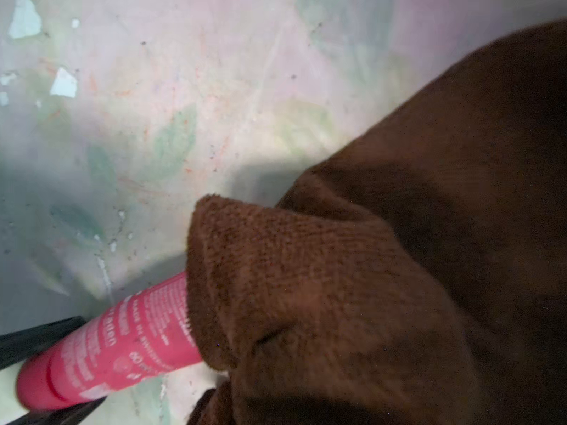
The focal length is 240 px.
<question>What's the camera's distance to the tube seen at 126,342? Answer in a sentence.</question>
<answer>Relative to the camera, the tube seen at 126,342 sits at a depth of 92 millimeters.</answer>
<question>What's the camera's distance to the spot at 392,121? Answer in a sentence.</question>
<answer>Relative to the camera, the spot at 392,121 sits at a depth of 84 millimeters.</answer>
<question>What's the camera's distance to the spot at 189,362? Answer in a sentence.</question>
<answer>Relative to the camera, the spot at 189,362 sits at a depth of 93 millimeters.</answer>
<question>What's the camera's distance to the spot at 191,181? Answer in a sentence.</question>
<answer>Relative to the camera, the spot at 191,181 sits at a depth of 105 millimeters.</answer>
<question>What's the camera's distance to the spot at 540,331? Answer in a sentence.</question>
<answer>Relative to the camera, the spot at 540,331 sits at a depth of 79 millimeters.</answer>
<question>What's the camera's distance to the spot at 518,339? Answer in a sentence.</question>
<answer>Relative to the camera, the spot at 518,339 sits at a depth of 80 millimeters.</answer>
